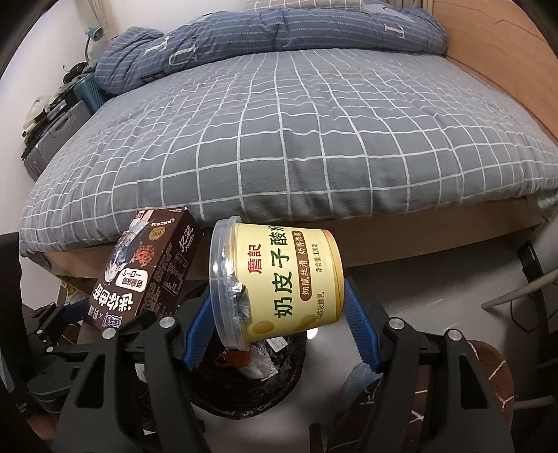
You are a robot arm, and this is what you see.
Input: Which has the larger distance to the camera, the black-lined trash bin located at [251, 383] or the cup located at [279, 279]? Answer in a sentence.
Output: Checking the black-lined trash bin located at [251, 383] against the cup located at [279, 279], the farther from the camera turns out to be the black-lined trash bin.
Input: Between the spot at pixel [274, 151] and the spot at pixel [386, 302], which is further from where the shot was taken? Answer in a sentence.
Output: For the spot at pixel [386, 302] versus the spot at pixel [274, 151], the deeper object is the spot at pixel [386, 302].
Input: camera to the spot at pixel [317, 399] distance pls
Measure in inches. Answer in a sentence.
Output: The distance between the camera and the spot at pixel [317, 399] comes out to 17.9 inches.
